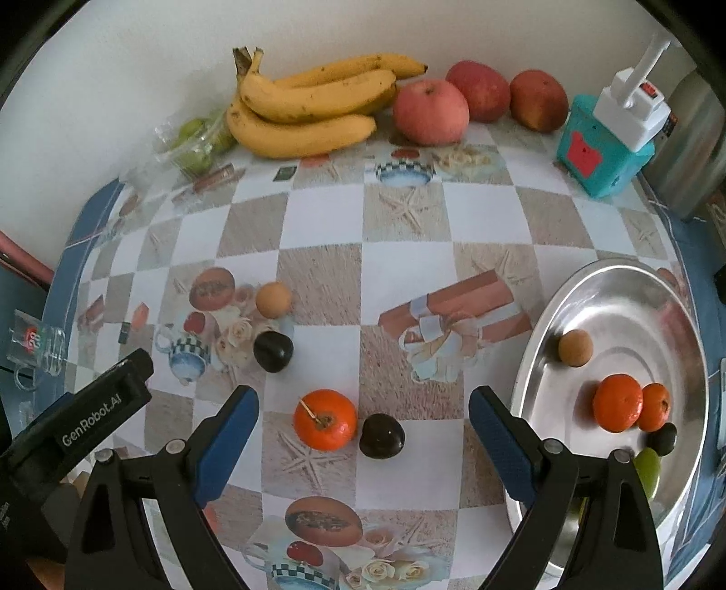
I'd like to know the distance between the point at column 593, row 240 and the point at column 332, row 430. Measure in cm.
About 25.8 centimetres

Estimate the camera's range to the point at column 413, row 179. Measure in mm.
About 219 millimetres

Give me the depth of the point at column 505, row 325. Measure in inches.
About 6.7 inches

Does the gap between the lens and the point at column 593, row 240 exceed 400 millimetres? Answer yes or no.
No

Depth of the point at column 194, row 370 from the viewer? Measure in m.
About 0.197 metres

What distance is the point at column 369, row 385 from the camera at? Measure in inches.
About 6.9 inches

